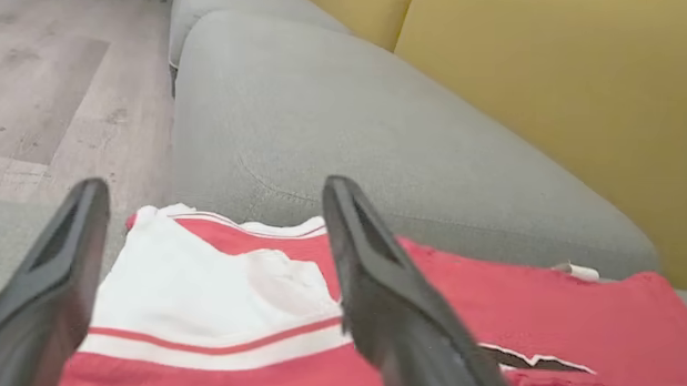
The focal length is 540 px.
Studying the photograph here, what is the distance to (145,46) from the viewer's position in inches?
85.29

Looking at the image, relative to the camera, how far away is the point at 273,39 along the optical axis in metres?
1.126

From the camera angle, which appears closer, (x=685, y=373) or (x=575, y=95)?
(x=685, y=373)

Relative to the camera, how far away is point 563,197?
0.752 m

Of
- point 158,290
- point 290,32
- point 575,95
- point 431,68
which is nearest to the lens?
point 158,290

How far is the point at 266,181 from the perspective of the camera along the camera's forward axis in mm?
576

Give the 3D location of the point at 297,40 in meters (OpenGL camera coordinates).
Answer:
(-0.097, 0.333, -1.179)

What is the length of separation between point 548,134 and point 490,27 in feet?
1.123

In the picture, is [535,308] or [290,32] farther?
[290,32]

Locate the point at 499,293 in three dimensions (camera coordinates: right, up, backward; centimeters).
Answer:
(10.2, -6.7, -40.6)

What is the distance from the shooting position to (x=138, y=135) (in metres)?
1.343

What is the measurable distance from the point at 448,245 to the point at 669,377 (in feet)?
0.892

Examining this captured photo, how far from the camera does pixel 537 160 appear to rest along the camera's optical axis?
875 mm

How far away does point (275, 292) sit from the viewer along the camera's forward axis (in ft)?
0.966

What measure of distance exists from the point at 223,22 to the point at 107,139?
1.352 feet

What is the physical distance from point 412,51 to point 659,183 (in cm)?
84.3

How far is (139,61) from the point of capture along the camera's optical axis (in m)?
1.958

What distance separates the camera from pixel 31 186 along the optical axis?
97.2 cm

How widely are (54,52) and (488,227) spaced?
5.505 ft

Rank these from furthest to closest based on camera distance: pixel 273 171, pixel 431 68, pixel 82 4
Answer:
1. pixel 82 4
2. pixel 431 68
3. pixel 273 171

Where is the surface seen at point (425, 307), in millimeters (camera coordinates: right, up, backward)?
(11, -16, -83)

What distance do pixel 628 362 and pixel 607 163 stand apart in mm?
601

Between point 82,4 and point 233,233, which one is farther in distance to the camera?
point 82,4
